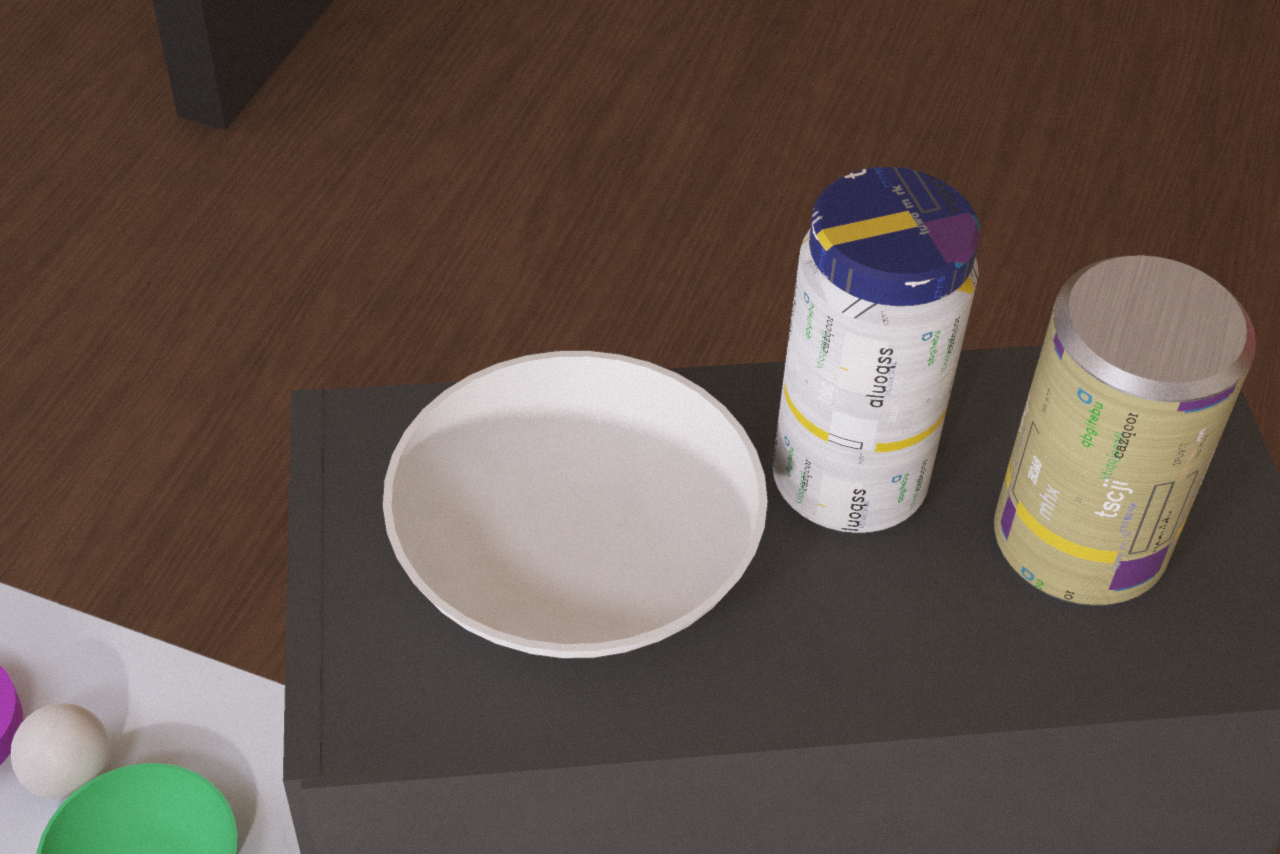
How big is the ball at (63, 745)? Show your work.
Actual span ≈ 6.4 cm
Endpoints: (18, 776), (100, 721)
Span in pixels = sqrt((100 - 18)^2 + (776 - 721)^2) = 99 px
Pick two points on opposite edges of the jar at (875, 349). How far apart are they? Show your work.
Actual span ≈ 5.9 cm
Endpoints: (790, 330), (956, 368)
Span in pixels = sqrt((956 - 790)^2 + (368 - 330)^2) = 170 px
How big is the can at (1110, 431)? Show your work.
Actual span ≈ 13.1 cm
Endpoints: (1044, 592), (1181, 263)
Span in pixels = sqrt((1181 - 1044)^2 + (592 - 263)^2) = 356 px
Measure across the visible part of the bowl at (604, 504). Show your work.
Actual span ≈ 13.7 cm
Endpoints: (383, 504), (766, 504)
Span in pixels = 766 - 383 = 383 px
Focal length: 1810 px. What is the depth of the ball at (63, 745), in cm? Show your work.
Distance from the camera = focal length * actual span / span in pixels = 1810 * 6.4 / 99 = 117.0 cm
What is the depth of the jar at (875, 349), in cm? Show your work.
Distance from the camera = focal length * actual span / span in pixels = 1810 * 5.9 / 170 = 62.8 cm
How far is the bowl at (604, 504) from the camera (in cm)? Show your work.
Distance from the camera = focal length * actual span / span in pixels = 1810 * 13.7 / 383 = 64.7 cm
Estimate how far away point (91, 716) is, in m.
1.267
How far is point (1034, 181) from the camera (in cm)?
273.2
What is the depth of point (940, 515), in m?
0.695
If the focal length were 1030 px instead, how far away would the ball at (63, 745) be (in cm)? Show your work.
Distance from the camera = focal length * actual span / span in pixels = 1030 * 6.4 / 99 = 66.6 cm
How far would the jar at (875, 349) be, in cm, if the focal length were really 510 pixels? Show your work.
Distance from the camera = focal length * actual span / span in pixels = 510 * 5.9 / 170 = 17.7 cm
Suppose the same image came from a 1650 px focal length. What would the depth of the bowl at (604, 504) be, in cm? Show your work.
Distance from the camera = focal length * actual span / span in pixels = 1650 * 13.7 / 383 = 59.0 cm
